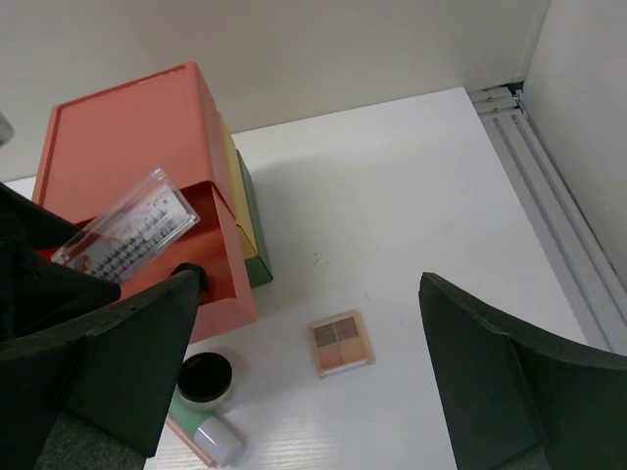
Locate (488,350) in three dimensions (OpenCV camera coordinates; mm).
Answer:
(38, 27, 87)

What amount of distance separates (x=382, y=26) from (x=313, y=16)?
0.347 ft

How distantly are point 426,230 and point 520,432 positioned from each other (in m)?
0.473

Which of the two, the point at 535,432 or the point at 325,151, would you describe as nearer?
the point at 535,432

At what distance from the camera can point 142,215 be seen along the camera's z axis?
31.1cm

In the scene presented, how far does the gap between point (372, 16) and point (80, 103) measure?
407mm

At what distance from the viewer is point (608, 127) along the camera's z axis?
478 millimetres

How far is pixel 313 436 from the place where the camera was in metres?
0.420

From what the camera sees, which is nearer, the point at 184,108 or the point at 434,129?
the point at 184,108

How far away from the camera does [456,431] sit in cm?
10.8

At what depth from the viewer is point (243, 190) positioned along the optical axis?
512 mm

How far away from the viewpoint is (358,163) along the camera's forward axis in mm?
620

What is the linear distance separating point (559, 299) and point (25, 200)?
0.536 meters

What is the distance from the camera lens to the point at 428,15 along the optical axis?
0.559m

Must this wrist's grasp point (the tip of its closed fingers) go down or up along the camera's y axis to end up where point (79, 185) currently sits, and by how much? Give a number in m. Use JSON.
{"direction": "up", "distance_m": 0.065}

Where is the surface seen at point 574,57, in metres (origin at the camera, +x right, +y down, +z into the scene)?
(0.345, -0.240, 0.520)

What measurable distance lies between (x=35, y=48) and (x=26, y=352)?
2.147 ft

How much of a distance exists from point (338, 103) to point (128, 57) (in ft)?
1.104

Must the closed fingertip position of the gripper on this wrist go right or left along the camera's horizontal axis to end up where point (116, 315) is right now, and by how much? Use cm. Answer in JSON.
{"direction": "left", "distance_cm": 4.6}

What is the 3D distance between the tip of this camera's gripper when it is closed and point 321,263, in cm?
38.4

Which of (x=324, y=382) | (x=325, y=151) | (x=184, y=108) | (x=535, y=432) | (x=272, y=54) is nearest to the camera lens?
(x=535, y=432)

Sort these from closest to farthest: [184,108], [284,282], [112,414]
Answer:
[112,414]
[184,108]
[284,282]

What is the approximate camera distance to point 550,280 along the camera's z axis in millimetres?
466

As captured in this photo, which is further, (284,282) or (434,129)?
(434,129)

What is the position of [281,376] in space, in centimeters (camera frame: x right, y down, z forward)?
(-4.9, 17.3, 46.0)

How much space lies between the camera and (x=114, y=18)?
51.8cm

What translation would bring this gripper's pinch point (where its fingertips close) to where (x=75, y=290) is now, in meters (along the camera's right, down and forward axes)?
(-0.158, 0.020, 0.104)
